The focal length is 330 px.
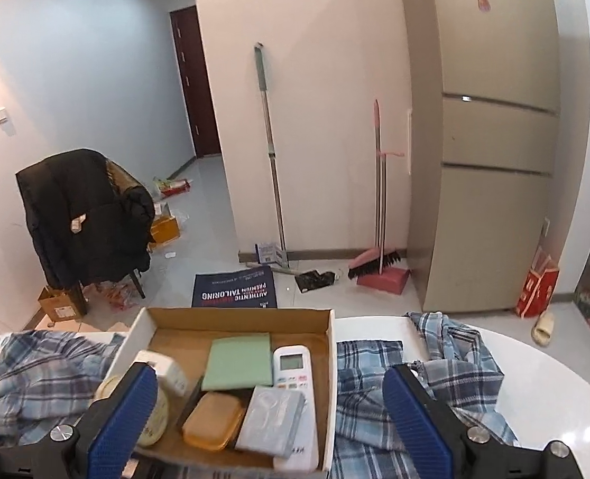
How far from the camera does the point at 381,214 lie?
142.1 centimetres

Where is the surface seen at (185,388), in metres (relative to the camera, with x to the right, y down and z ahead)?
(-0.112, 0.153, 0.297)

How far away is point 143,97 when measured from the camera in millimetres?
2933

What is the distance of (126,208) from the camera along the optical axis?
1298 mm

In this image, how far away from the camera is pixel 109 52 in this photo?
89.25 inches

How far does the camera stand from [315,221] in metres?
1.726

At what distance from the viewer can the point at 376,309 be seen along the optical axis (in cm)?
145.8

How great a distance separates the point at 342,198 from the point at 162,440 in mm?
1498

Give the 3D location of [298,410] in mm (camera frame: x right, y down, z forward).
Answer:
(5, 149, 257)

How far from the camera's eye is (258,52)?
1317mm

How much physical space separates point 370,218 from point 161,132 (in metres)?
2.748

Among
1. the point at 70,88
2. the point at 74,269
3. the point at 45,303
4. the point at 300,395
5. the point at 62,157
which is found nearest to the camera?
the point at 300,395

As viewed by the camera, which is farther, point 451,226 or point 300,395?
point 451,226

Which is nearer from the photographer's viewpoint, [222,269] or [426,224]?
[426,224]

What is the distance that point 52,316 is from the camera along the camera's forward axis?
4.872 ft

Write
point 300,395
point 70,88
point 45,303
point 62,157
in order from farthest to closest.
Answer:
point 70,88 → point 45,303 → point 62,157 → point 300,395

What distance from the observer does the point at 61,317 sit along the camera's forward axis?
59.15 inches

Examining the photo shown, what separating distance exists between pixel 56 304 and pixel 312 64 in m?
1.852

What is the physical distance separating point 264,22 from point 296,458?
1583mm

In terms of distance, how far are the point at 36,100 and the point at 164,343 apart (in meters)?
2.206

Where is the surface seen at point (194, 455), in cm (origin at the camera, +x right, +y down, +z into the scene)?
(-9.2, 20.2, 24.6)

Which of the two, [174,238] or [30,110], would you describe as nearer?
[30,110]

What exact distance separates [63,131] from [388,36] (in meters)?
2.158
